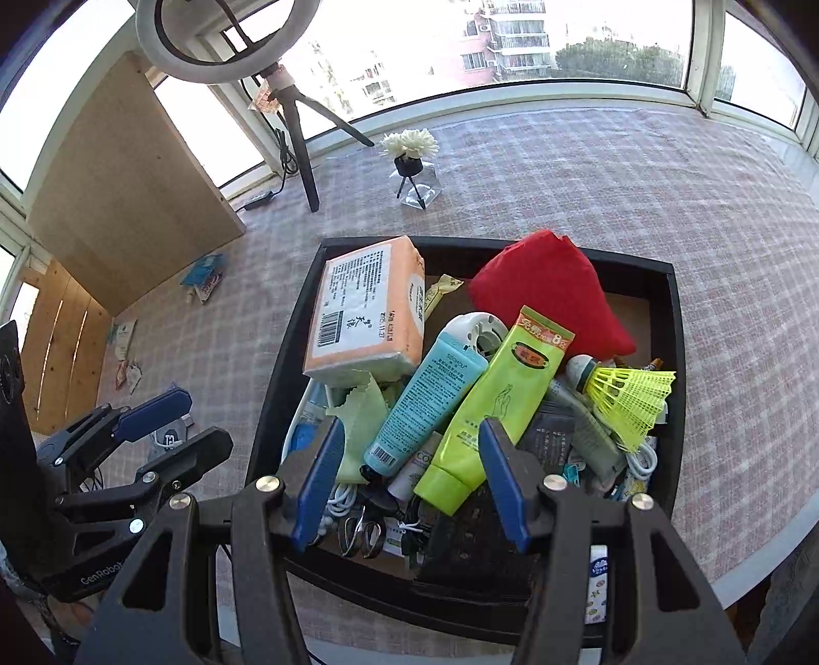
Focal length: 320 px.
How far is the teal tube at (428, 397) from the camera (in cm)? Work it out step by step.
Physical span ≈ 10.7 cm
Edges: (375, 471), (467, 345)
Apparent span = √((467 − 375)² + (471 − 345)²) = 156 px
Distance from the camera = focal length × physical span ÷ apparent span = 320 × 10.7 ÷ 156 = 21.9 cm
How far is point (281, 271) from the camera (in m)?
0.395
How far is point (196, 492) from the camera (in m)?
0.309
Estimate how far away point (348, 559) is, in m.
0.239
